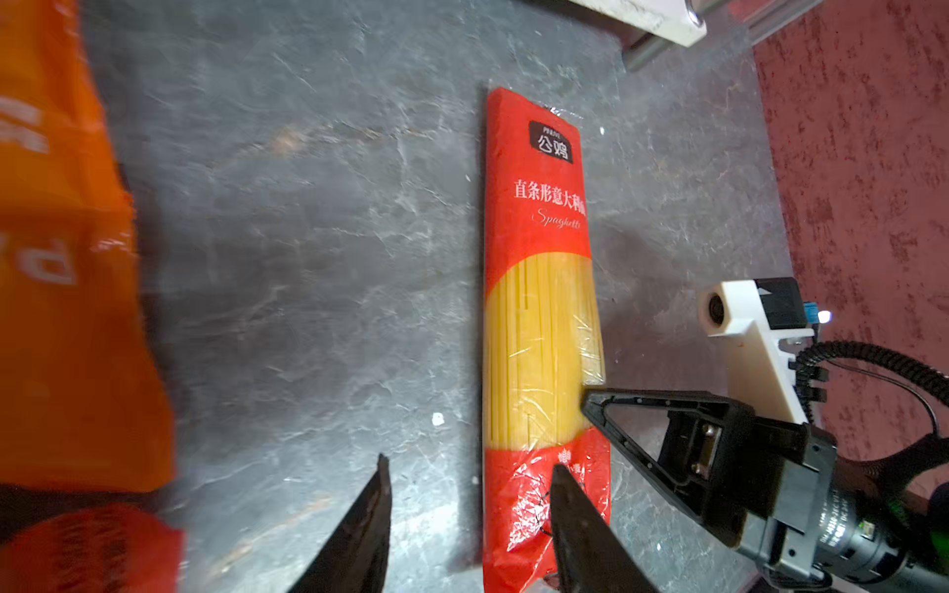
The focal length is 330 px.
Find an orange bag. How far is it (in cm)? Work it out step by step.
Position in the image: (84, 410)
Endpoints: (86, 64), (86, 488)
Size in the image = 488 − 64 = 424 px
True size ≈ 13.4 cm
Depth = focal length × true size / size in the image = 330 × 13.4 / 424 = 10.4 cm
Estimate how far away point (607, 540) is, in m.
0.067
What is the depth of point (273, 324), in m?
0.159
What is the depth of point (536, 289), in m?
0.207
